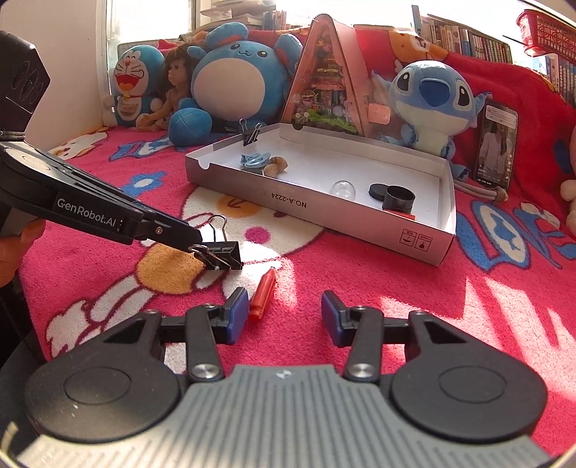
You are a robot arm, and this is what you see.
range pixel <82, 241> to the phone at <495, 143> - 62.0 cm
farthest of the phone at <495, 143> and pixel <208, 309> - The phone at <495, 143>
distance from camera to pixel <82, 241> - 21.8 cm
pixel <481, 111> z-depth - 35.2 cm
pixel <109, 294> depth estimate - 16.8 cm
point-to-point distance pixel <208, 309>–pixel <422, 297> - 15.7 cm
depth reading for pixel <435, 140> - 35.7 cm
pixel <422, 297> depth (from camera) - 17.9 cm
